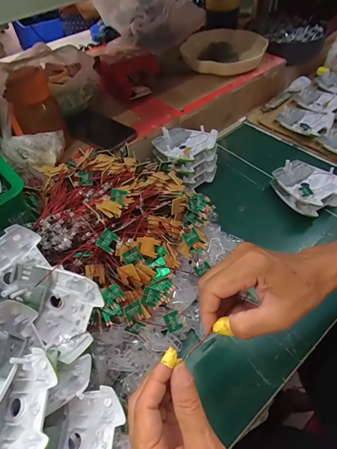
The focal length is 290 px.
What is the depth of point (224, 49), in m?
0.675
